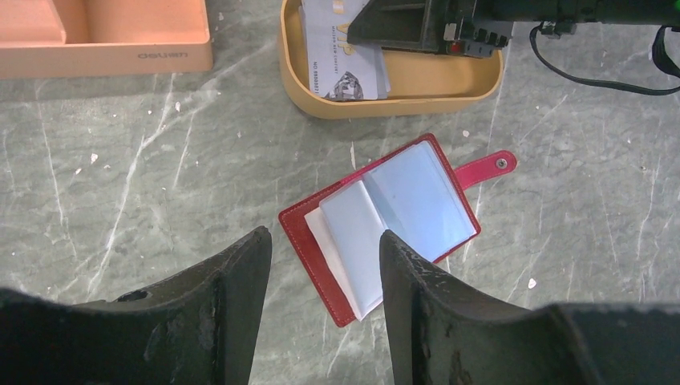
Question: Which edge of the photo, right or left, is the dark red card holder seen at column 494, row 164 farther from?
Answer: left

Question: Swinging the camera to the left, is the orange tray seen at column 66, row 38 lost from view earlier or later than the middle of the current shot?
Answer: later

